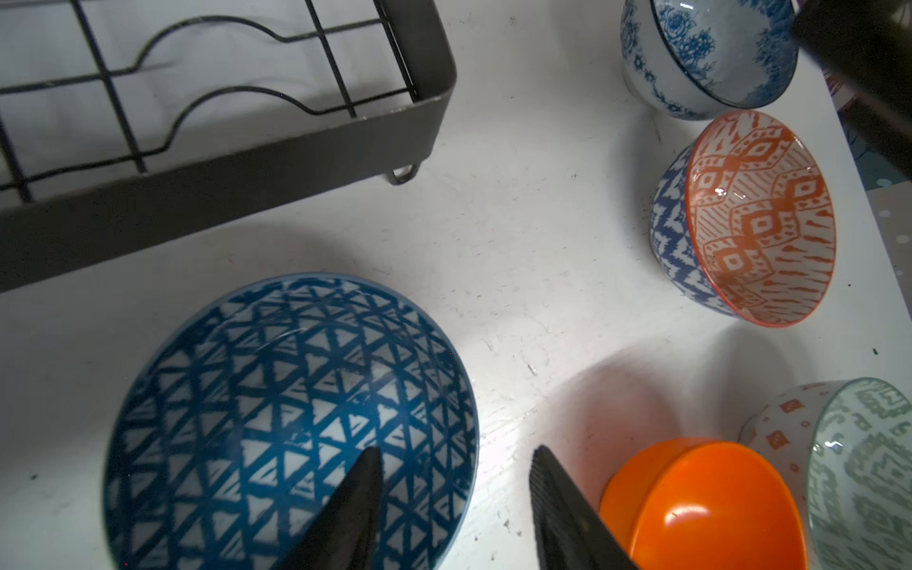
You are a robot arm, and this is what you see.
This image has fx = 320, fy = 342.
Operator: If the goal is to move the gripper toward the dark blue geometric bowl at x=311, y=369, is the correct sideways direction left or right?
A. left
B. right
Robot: A
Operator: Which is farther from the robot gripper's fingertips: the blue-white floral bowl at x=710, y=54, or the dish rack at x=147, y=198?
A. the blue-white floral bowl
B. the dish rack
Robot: A
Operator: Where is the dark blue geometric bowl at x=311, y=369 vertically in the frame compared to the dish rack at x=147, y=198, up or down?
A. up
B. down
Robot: B
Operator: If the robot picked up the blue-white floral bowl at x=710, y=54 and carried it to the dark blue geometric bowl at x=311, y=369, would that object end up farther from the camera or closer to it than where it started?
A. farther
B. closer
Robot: B
